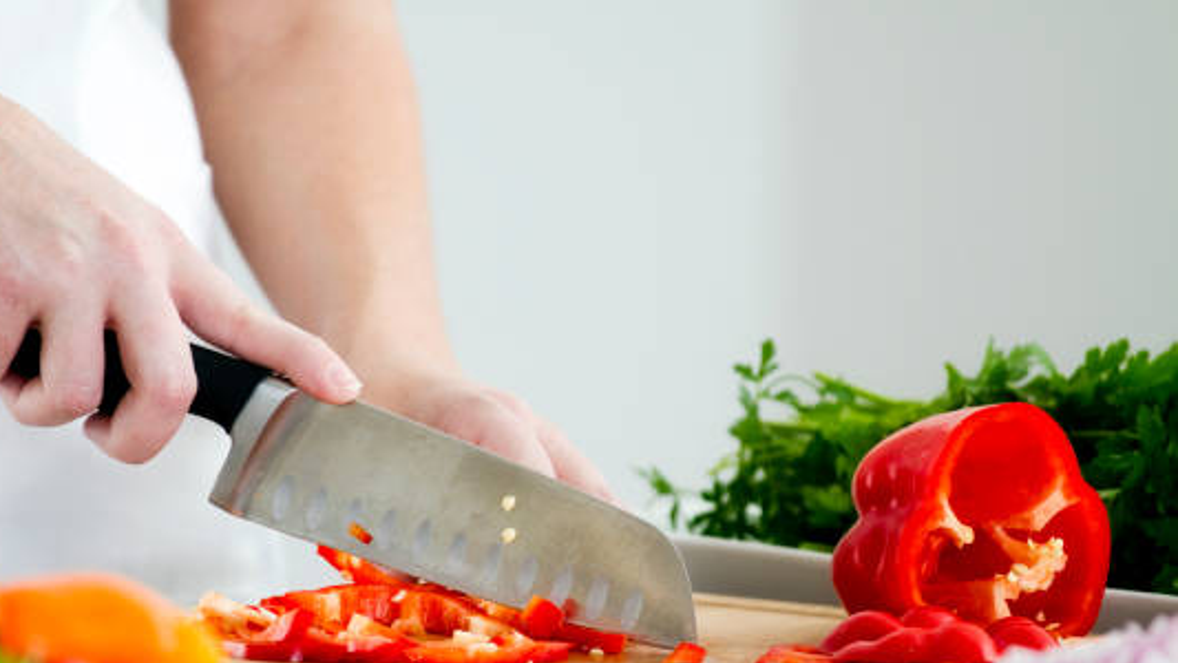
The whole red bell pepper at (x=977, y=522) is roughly 8cm across.
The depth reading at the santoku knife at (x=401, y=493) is 95cm.
